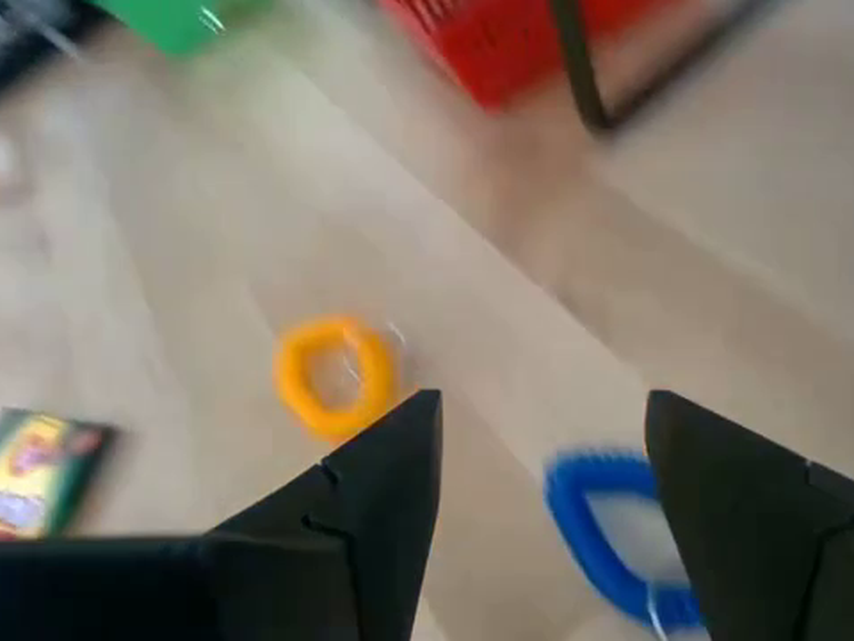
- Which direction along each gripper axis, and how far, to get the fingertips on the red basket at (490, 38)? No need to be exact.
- Shift 14 mm to the left, 79 mm up and 165 mm forward.
